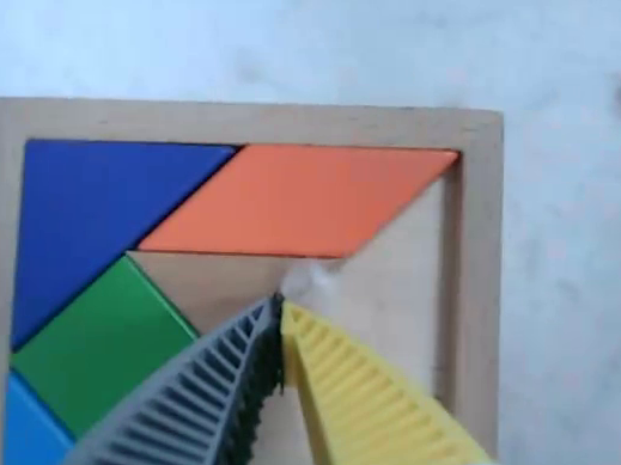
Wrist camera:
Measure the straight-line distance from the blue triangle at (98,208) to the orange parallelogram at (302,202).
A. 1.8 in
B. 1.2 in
A.
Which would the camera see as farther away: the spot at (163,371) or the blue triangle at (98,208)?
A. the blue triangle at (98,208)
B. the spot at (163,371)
A.
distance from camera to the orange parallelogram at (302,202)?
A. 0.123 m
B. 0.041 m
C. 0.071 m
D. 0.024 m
A.
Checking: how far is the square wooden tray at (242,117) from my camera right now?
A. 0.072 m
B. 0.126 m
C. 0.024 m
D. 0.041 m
B.
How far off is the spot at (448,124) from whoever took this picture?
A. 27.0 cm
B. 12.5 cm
B.
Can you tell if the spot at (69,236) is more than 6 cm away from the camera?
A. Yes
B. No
A.
